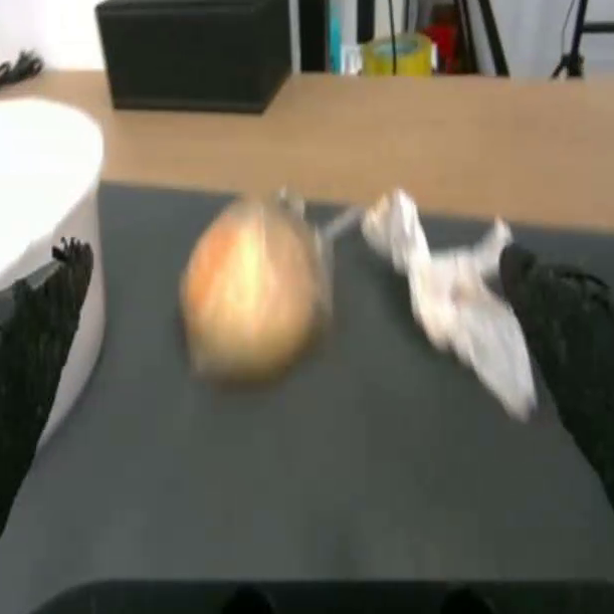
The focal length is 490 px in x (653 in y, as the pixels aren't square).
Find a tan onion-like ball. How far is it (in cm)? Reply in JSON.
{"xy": [251, 289], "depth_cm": 24.6}
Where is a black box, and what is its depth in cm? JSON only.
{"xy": [191, 43], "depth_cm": 54.0}
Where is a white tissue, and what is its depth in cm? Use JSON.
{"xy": [465, 320], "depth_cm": 25.5}
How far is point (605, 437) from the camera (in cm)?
8.7
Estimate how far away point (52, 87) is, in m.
0.705
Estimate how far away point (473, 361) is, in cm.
24.9
